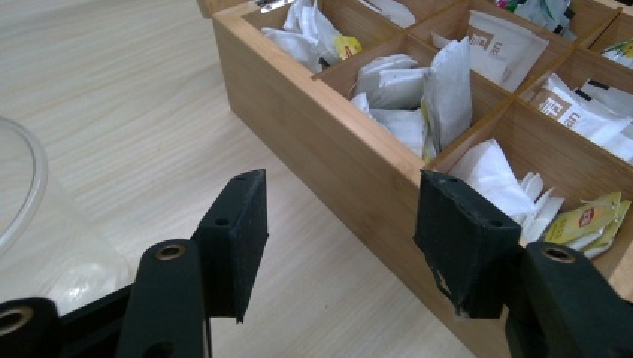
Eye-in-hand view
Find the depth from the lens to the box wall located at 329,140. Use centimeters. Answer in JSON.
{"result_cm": 16.1}
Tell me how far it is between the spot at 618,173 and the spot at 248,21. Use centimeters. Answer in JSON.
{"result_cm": 20.2}
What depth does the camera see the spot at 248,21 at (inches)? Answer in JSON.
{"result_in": 7.6}
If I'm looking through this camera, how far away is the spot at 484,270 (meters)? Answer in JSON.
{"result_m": 0.073}
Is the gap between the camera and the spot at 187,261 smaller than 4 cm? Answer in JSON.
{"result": false}
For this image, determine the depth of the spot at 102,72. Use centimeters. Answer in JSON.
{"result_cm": 26.7}
